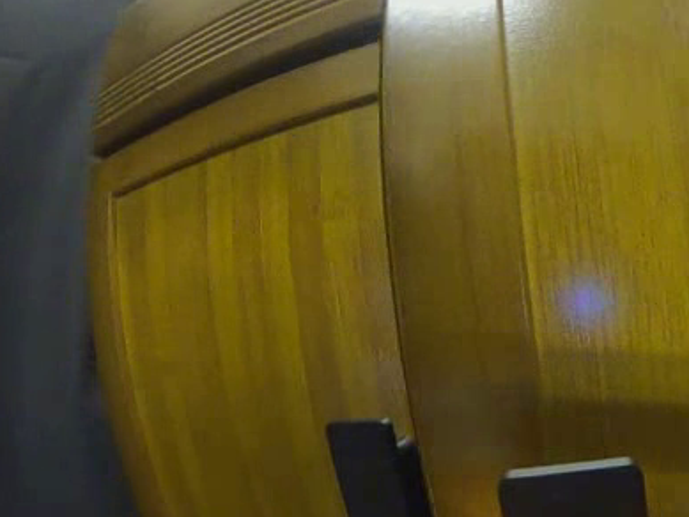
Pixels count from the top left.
less depth (the surface at (535, 486) vs the surface at (668, 25)) ... the surface at (535, 486)
estimated depth of the surface at (479, 128) ... 17.1 centimetres
the surface at (636, 339) distance from the surface at (535, 486) ... 7.9 centimetres
far object the surface at (512, 177) vs the surface at (392, 317) ... the surface at (392, 317)
d(the surface at (433, 248), the surface at (668, 25)) ... 10.9 centimetres
